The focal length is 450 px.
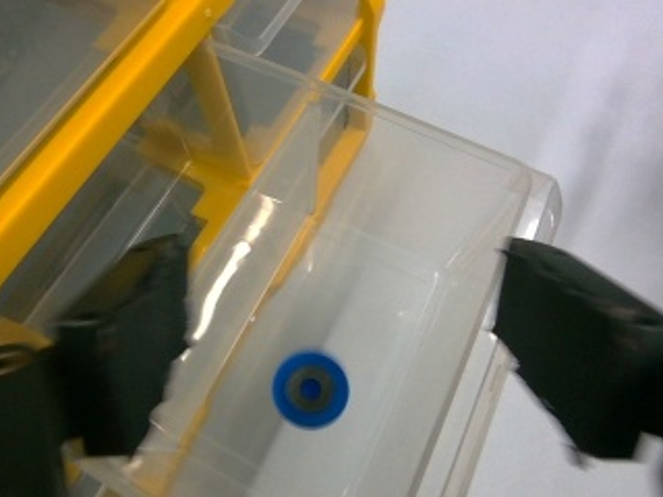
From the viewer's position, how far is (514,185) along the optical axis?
134 millimetres

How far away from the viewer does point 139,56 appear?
0.390 ft

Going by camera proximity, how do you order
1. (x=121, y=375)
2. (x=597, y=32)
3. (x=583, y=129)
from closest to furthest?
(x=121, y=375) < (x=583, y=129) < (x=597, y=32)

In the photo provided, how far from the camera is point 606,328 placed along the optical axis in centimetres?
7.1

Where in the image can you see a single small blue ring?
[309, 390]

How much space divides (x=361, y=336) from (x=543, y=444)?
12.4cm

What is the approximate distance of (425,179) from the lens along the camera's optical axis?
0.154m

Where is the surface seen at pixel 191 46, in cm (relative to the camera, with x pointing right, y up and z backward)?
(-4.2, 6.0, -13.1)

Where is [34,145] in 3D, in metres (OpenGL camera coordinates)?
(-0.072, 0.025, -0.104)

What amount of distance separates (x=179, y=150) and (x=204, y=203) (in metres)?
0.031

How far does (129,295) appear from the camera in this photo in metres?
0.070

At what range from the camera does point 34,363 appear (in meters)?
0.060

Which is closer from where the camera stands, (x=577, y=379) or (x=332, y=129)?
(x=577, y=379)

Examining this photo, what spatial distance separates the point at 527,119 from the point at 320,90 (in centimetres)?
29.1

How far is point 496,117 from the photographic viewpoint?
0.376 metres

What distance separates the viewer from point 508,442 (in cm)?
27.6

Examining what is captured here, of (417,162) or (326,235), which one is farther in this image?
(326,235)

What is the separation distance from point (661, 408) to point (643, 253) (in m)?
0.304
